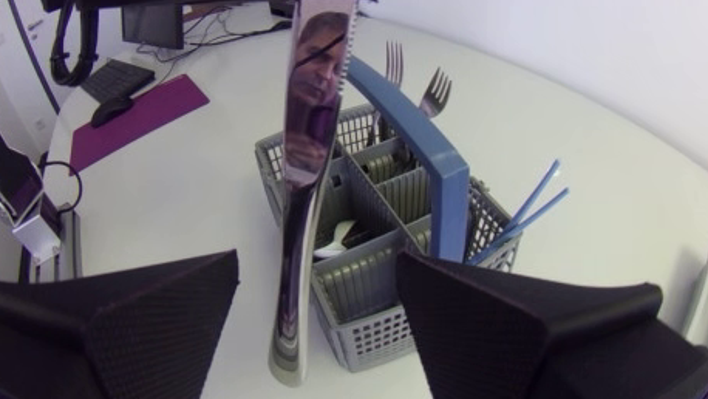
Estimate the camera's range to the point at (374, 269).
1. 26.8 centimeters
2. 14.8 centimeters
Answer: 1
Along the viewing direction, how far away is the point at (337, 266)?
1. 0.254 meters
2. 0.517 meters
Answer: 1
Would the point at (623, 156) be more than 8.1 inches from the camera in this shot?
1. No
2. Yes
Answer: 2
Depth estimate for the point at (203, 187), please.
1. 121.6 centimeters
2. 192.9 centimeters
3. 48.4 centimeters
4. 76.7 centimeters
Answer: 3
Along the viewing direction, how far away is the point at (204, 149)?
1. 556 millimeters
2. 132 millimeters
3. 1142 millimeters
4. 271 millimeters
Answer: 1
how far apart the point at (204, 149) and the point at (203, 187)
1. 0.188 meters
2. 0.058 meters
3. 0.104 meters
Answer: 3
